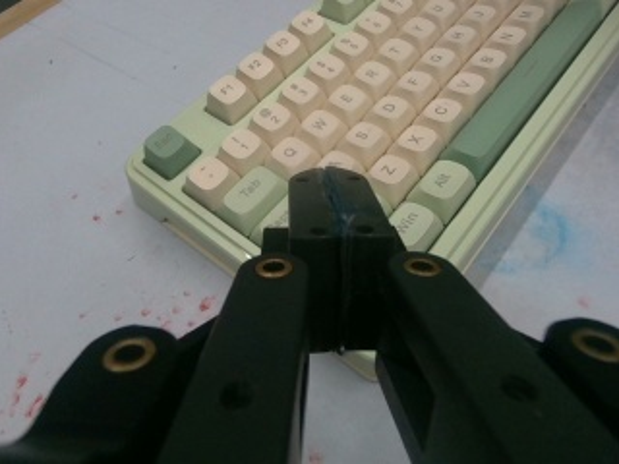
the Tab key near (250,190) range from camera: 0.16 m
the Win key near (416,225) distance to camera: 0.15 m
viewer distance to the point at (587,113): 0.20 m
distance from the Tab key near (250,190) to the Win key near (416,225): 0.06 m
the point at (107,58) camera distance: 0.29 m
